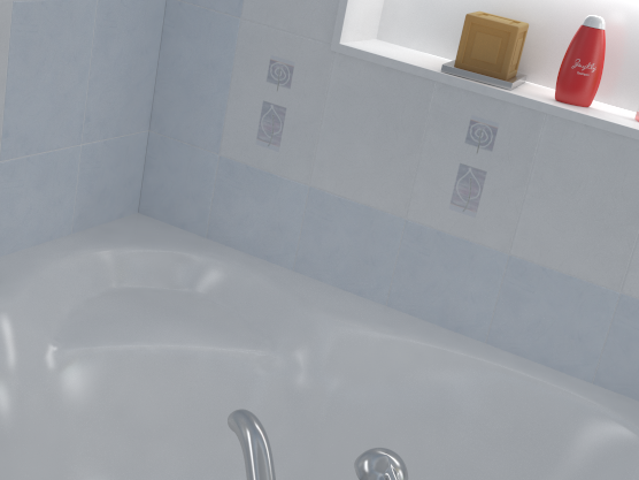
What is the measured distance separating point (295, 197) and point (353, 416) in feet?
1.80

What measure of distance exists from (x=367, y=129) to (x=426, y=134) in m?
0.15

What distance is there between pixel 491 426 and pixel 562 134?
0.65 m

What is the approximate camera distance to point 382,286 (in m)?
2.38

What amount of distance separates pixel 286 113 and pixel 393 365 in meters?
0.64

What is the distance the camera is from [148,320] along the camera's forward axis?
229 cm

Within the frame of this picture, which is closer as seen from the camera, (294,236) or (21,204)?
(21,204)

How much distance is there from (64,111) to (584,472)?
136 cm

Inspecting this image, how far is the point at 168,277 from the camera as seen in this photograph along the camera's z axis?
247cm

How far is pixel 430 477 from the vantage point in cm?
221

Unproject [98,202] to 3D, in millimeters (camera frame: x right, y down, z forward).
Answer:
(-531, -91, 2496)

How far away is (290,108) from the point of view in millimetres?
2386

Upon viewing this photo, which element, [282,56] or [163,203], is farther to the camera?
[163,203]

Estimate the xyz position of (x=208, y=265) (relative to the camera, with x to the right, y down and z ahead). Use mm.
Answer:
(-265, 61, 2473)

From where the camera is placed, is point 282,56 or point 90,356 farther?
point 282,56

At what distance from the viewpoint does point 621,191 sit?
207 centimetres

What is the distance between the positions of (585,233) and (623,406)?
1.23 ft

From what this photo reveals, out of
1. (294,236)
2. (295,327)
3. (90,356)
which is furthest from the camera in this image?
(294,236)

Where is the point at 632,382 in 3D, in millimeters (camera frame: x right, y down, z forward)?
(672, 306, 2147)

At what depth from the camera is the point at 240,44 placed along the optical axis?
2407 millimetres

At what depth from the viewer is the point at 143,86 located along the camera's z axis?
2.51m

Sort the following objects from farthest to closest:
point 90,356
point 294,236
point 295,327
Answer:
point 294,236, point 295,327, point 90,356

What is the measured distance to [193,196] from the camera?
257cm
